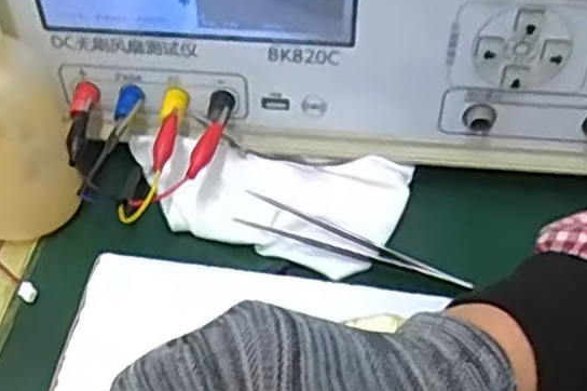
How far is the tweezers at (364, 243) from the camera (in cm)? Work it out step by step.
Opposite edges: (234, 217), (471, 288)
Actual span across the line of sight ≈ 12.4 cm
Span in the image = √((471 − 234)² + (288 − 217)²) = 247 px
Focal length ≈ 790 px
Depth = focal length × actual span ÷ span in the image = 790 × 12.4 ÷ 247 = 39.7 cm
